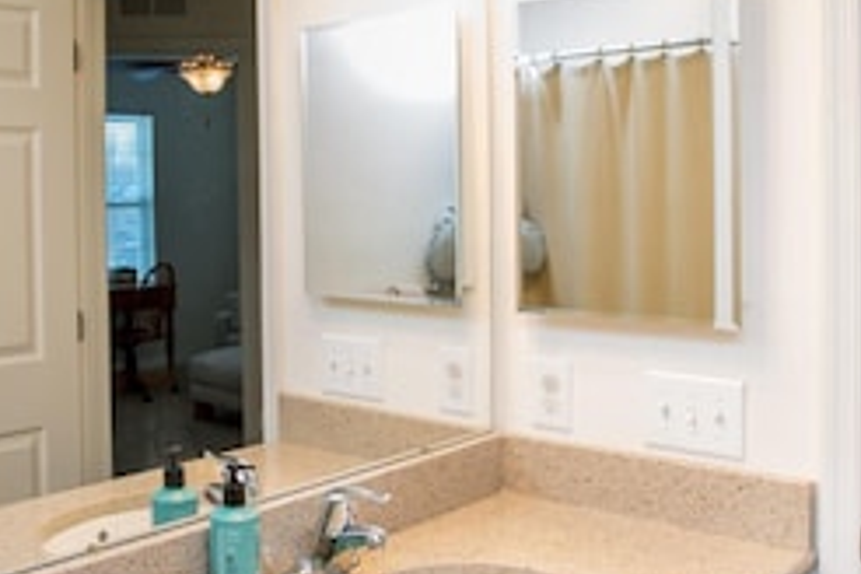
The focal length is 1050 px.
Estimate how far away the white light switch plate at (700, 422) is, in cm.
168.2
